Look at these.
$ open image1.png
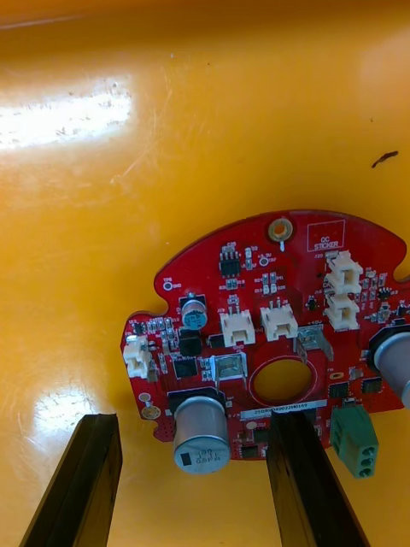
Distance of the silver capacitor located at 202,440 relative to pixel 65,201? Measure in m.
0.075 m
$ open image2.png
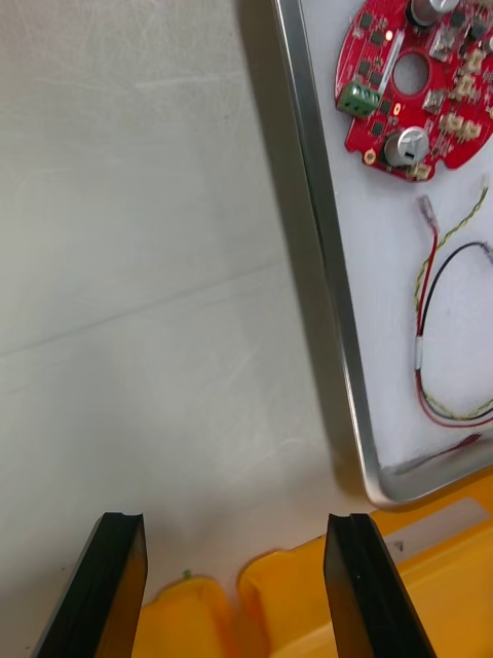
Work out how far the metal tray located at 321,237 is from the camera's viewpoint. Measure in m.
0.194 m
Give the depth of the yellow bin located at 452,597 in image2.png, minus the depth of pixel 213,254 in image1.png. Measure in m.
0.252 m
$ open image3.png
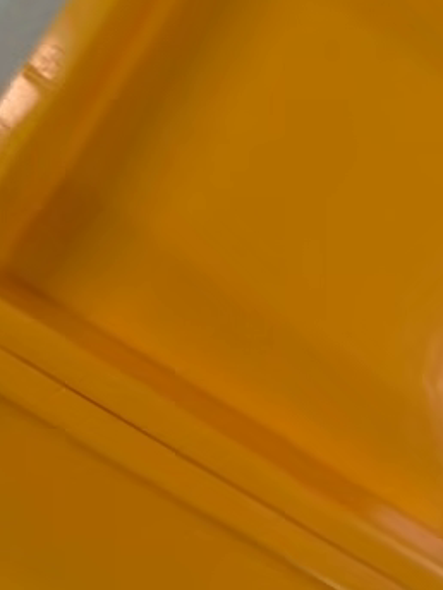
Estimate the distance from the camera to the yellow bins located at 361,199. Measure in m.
0.331 m
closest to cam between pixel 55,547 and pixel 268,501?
Pixel 268,501
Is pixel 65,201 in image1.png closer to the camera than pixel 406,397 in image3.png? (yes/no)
Yes
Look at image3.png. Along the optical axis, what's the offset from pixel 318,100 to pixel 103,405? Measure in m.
-0.074 m
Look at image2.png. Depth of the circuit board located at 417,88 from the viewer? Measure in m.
0.201 m
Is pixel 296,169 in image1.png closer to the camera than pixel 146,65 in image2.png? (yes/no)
Yes
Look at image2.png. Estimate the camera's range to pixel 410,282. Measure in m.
0.247 m
